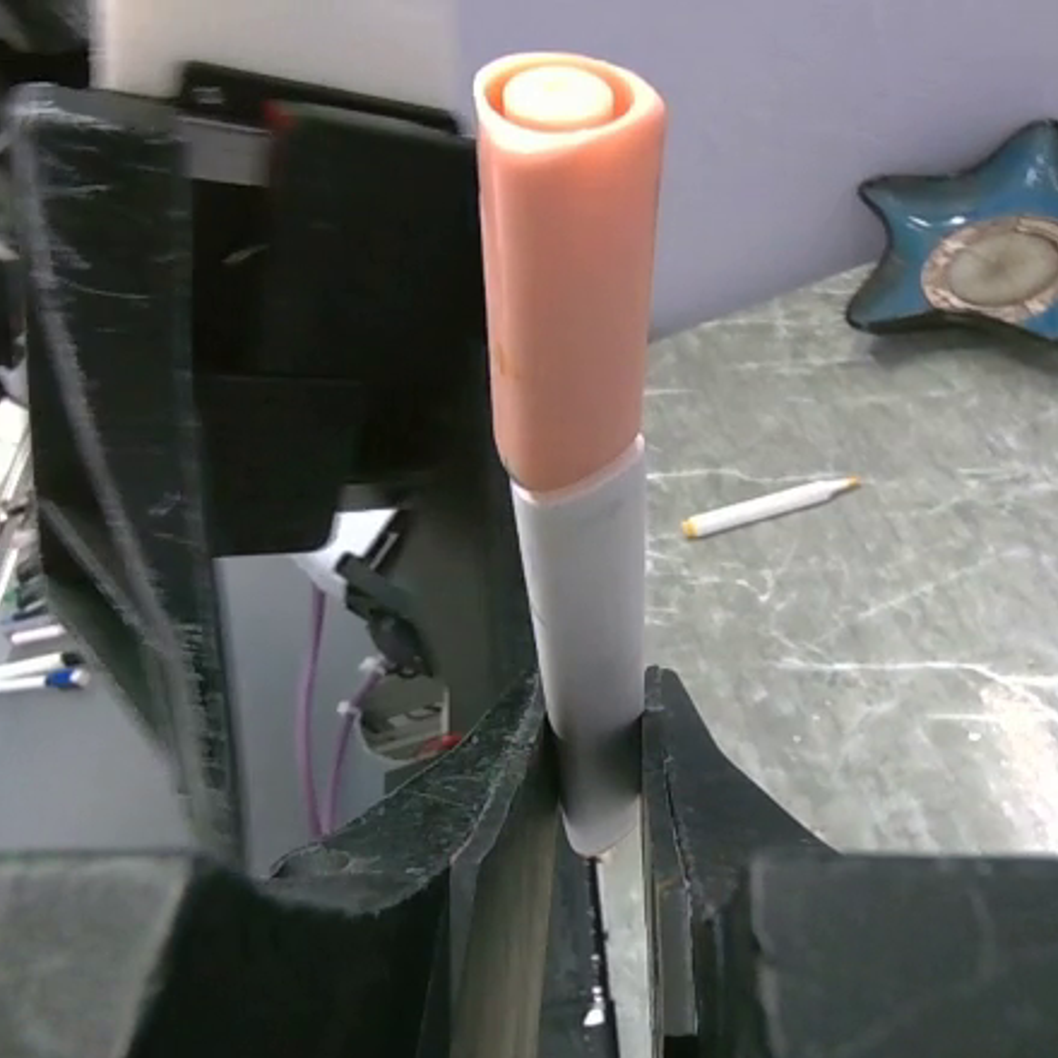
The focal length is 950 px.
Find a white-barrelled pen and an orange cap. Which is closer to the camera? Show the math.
White-barrelled pen: at (811, 494), depth ≈ 59.0 cm
Orange cap: at (571, 126), depth ≈ 5.8 cm
Comparison: 5.8 < 59.0
Closer: orange cap
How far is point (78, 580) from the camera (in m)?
0.184
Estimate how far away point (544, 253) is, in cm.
6.4
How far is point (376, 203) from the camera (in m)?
0.165
